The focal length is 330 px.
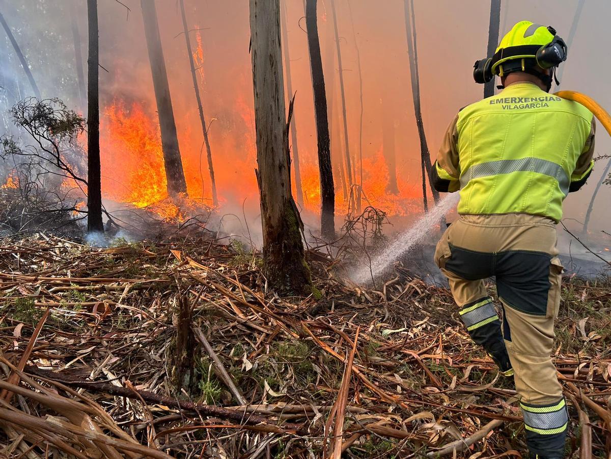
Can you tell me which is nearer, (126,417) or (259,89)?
(126,417)

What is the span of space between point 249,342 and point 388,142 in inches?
551

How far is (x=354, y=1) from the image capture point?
12281 mm

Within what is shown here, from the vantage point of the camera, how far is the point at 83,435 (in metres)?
1.12

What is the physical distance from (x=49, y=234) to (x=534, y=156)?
6.31 meters

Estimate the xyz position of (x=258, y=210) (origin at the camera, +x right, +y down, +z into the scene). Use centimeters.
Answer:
(-137, -54, 959)

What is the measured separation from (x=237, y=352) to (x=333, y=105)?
16.0 m

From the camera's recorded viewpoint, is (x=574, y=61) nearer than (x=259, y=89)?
No

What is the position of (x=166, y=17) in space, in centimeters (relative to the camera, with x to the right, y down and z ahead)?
(-437, -668, 1039)

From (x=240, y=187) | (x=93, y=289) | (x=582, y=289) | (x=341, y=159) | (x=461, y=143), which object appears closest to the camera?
(x=461, y=143)

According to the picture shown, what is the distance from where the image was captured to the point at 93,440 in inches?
48.0

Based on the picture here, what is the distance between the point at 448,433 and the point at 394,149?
46.9 ft

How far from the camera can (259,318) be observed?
273 cm

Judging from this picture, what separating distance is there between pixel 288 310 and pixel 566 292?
3.39 metres

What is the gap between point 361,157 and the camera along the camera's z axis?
16.3 m

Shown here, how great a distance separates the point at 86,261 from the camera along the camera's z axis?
3.76 m

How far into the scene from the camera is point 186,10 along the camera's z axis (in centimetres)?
1113

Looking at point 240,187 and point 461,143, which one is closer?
point 461,143

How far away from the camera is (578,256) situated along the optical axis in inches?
353

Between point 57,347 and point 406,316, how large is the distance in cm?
291

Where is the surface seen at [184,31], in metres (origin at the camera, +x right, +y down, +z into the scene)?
(-3.98, -6.51, 10.85)

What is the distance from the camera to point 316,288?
349 centimetres

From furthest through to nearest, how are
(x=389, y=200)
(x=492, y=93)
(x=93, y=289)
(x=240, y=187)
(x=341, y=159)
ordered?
1. (x=341, y=159)
2. (x=389, y=200)
3. (x=240, y=187)
4. (x=492, y=93)
5. (x=93, y=289)
